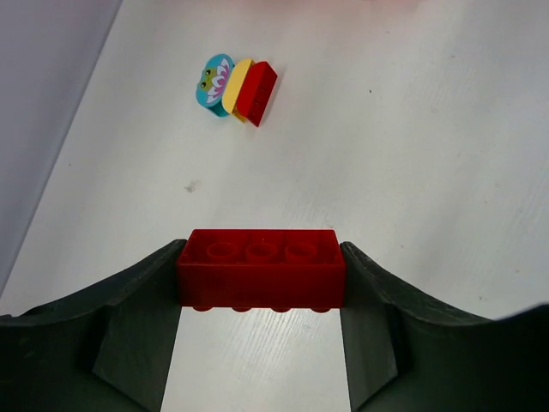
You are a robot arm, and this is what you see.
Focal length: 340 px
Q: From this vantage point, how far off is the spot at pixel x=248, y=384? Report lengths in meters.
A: roughly 0.344 m
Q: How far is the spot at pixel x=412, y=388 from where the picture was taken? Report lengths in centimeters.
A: roughly 6.7 cm
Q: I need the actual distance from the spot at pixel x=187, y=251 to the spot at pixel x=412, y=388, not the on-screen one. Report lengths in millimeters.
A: roughly 93 mm
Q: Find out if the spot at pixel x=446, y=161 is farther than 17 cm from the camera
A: yes
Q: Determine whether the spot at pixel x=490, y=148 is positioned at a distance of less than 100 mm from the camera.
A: no
